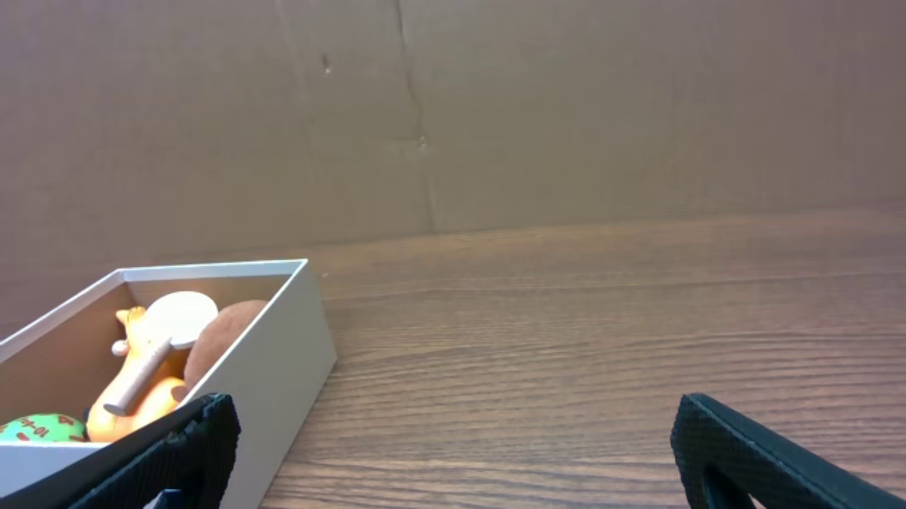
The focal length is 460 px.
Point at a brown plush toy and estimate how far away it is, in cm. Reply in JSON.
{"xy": [218, 337], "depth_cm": 31.2}
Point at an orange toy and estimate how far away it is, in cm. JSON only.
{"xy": [162, 395], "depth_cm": 31.9}
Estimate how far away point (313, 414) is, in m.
0.36
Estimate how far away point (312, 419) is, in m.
0.36
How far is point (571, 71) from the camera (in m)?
0.53
